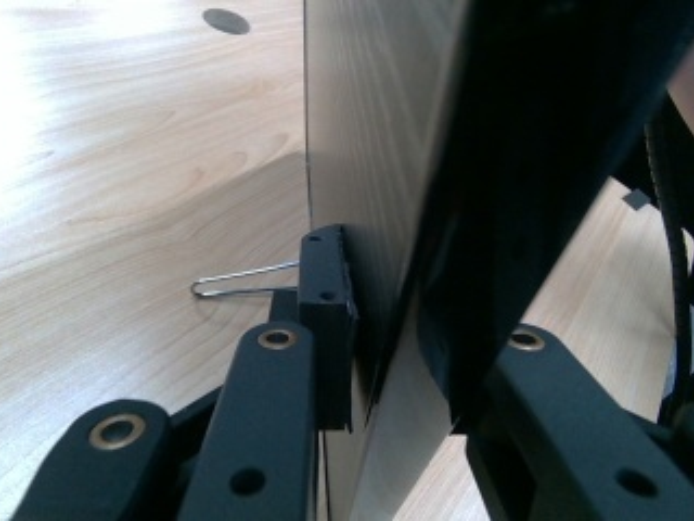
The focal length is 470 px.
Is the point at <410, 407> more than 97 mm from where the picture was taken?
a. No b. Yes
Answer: a. No
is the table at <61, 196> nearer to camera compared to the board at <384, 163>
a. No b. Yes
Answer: a. No
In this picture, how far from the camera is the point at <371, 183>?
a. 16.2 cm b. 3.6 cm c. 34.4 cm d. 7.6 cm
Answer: d. 7.6 cm
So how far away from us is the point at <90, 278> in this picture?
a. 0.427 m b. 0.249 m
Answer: b. 0.249 m
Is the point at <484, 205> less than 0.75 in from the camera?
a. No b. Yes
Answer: a. No
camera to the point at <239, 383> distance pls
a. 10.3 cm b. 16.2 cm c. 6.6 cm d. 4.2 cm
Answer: c. 6.6 cm
